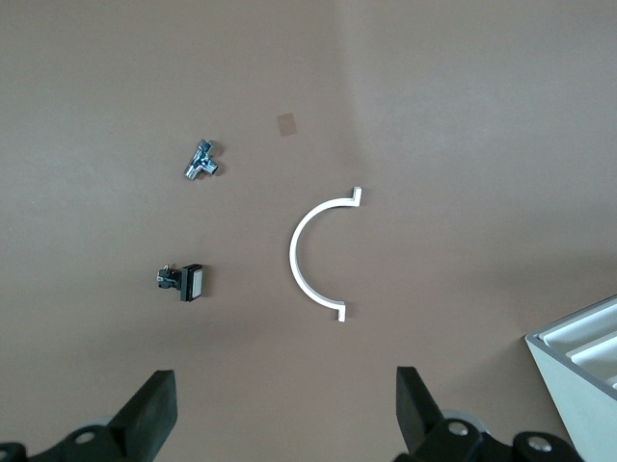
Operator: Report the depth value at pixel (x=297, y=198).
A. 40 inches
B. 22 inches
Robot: B.
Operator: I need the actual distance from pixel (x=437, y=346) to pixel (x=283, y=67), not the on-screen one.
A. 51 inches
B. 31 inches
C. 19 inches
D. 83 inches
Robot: C.
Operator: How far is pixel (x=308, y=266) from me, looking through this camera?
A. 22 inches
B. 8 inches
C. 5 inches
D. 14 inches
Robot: A.
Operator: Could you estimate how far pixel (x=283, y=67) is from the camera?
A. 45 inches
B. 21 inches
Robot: B.
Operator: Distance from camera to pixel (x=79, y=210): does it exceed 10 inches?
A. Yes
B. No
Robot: A.
